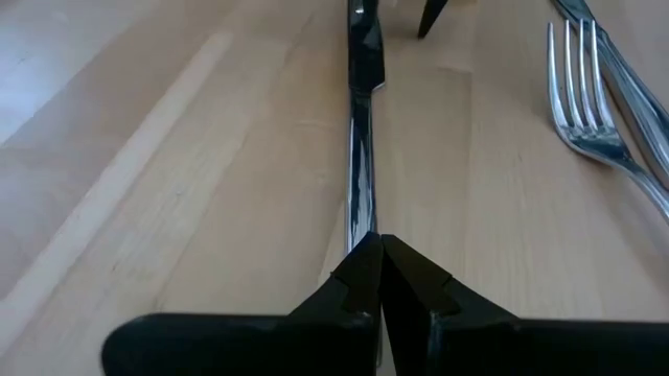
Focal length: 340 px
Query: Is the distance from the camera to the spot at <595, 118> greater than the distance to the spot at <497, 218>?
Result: Yep.
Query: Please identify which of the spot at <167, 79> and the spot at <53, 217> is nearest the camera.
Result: The spot at <53, 217>.
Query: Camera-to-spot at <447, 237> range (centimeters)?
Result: 10.8 cm.
